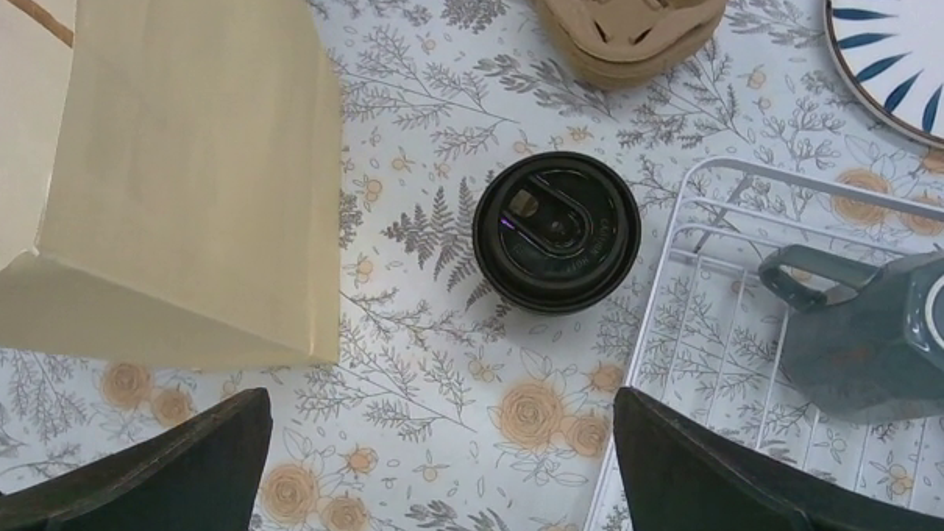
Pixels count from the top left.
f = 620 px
How far is it, along the gripper's heading, from the fingertips to the lid located at (557, 224) in mm?

164

What's the forward offset of the brown paper bag located at (144, 172) from the fingertips along the tool axis in mm?

83

What is the lateral distance, with direction, from the gripper tips to the lid located at (557, 224) in mm?

right by 59

The brown paper bag located at (144, 172) — left of the gripper or not?

Yep

